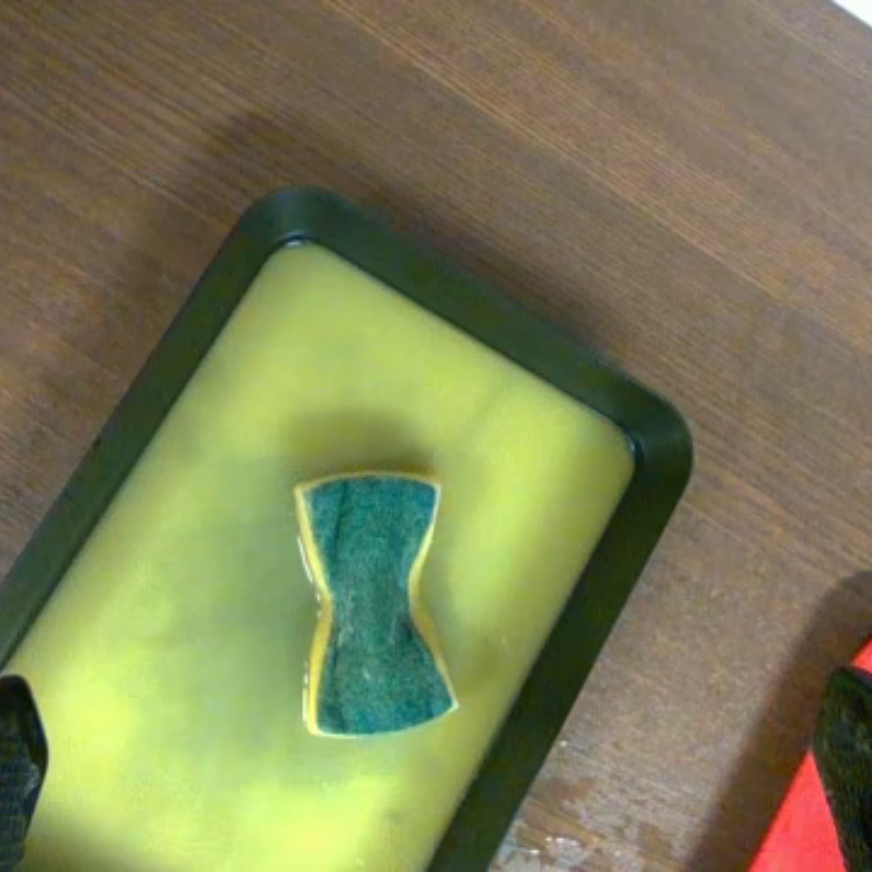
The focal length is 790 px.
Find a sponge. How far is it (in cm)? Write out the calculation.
Position in the image: (376, 691)
Opposite edges: (369, 472), (381, 731)
Apparent size = √((381 − 369)² + (731 − 472)²) = 259 px
Real size ≈ 9.1 cm
Depth = focal length × real size ÷ apparent size = 790 × 9.1 ÷ 259 = 27.8 cm
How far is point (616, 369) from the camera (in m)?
0.296
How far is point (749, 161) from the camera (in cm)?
36.1
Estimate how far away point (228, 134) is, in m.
0.325
